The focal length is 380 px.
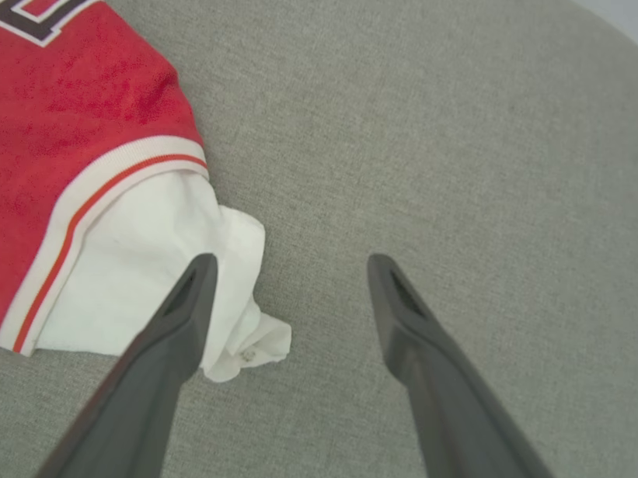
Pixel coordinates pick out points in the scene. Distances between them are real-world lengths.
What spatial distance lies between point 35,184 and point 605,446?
0.360 m

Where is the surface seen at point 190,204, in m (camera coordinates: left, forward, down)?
(0.059, 0.171, -0.016)

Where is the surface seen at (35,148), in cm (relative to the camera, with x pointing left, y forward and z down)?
(13.1, 16.3, -4.2)

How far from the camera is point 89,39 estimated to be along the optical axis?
16.7 cm

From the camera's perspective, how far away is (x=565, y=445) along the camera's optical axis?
238 millimetres

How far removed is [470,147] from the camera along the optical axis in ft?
0.847

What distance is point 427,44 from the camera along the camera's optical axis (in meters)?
0.268

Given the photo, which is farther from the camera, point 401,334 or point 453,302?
point 453,302

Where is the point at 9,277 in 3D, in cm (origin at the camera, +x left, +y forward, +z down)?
(14.8, 16.7, 1.8)

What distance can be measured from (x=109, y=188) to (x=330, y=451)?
0.173m

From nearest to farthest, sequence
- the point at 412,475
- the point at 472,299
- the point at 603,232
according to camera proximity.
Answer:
the point at 412,475, the point at 472,299, the point at 603,232

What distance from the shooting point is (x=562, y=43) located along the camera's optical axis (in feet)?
1.024

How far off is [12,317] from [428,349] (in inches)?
7.52

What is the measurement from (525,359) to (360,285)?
11.4 cm

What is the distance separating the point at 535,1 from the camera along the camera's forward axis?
321 millimetres

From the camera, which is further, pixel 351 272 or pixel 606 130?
pixel 606 130

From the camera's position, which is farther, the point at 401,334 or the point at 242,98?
the point at 242,98

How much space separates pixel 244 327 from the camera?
6.80 inches

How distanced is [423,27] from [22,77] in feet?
0.812

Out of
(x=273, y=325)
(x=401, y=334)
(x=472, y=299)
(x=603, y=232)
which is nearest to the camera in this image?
(x=401, y=334)

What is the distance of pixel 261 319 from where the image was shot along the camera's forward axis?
0.185 m

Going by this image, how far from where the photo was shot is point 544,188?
0.269m

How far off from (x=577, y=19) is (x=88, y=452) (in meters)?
0.436
